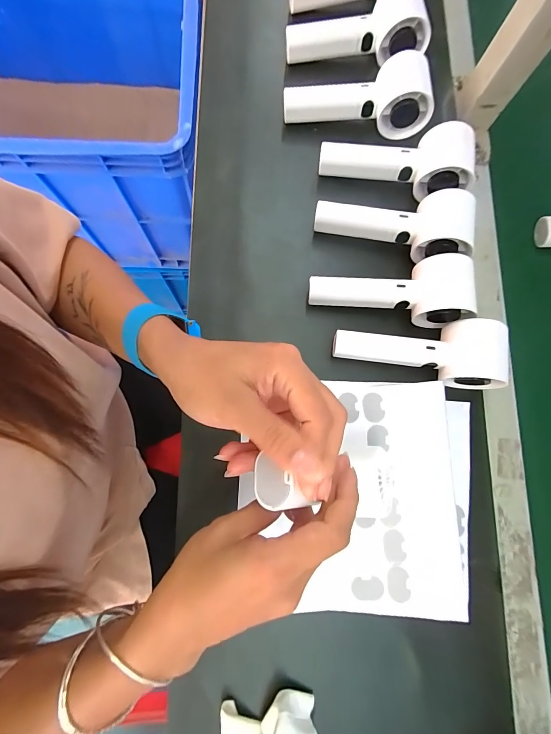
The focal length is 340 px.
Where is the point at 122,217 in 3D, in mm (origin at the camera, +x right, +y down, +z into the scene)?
(-270, -263, 594)

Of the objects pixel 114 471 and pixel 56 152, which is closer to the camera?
pixel 114 471

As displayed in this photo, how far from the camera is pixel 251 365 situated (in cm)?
18.1

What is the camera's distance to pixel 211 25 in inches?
16.71

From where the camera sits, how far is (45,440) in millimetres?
196

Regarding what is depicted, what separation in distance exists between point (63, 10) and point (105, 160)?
0.569 meters

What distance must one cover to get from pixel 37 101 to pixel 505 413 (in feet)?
4.019

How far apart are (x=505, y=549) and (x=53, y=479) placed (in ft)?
1.281

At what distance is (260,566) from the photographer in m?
0.173

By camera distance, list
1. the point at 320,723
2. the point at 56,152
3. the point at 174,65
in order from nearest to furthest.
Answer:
the point at 320,723 < the point at 56,152 < the point at 174,65

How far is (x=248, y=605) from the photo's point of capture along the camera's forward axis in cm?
17.7

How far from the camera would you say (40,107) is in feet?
2.856

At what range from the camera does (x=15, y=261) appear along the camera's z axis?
0.704 ft

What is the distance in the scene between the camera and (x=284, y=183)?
37.7 cm

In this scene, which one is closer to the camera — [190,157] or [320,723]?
[320,723]

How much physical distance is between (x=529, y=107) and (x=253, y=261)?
0.475 m

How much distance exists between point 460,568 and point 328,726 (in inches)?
7.39

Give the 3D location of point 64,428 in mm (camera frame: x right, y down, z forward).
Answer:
(-127, 37, 203)

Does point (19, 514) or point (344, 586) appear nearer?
point (19, 514)

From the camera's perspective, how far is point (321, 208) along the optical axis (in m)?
0.342

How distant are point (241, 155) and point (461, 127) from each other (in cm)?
22.7

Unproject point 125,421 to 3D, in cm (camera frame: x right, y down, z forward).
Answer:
(-18.2, 6.6, 41.1)

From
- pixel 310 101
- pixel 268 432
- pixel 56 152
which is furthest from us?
pixel 56 152
